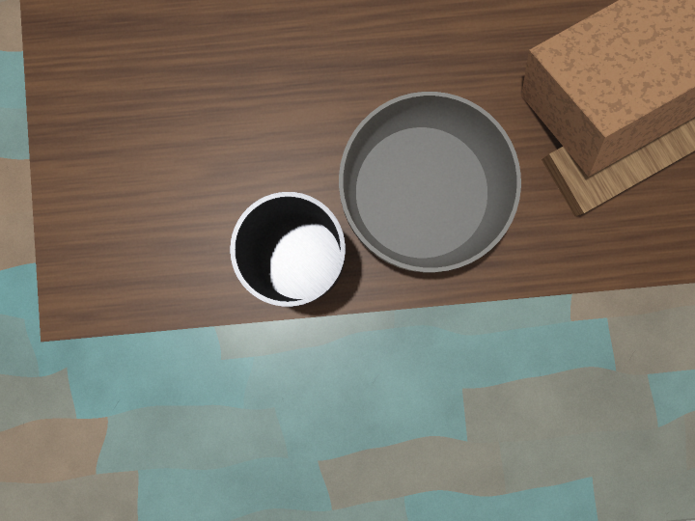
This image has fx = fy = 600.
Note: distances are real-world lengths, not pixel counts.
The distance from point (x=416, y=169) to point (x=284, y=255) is 10.0cm.
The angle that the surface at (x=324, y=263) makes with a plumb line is 90 degrees.
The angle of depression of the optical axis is 87 degrees.
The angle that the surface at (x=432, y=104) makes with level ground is 85 degrees.
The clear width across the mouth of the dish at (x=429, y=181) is 10.0cm.
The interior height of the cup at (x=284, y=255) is 8.2cm.
